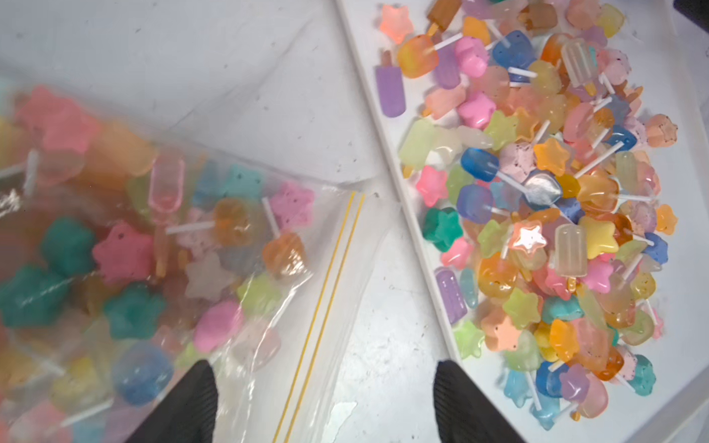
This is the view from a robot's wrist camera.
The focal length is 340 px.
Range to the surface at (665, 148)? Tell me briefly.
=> Depth: 281mm.
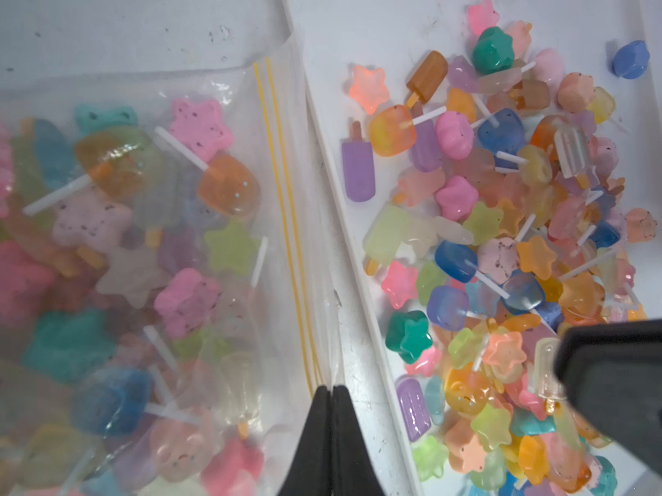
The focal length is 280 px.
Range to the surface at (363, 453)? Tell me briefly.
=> Depth: 66mm.
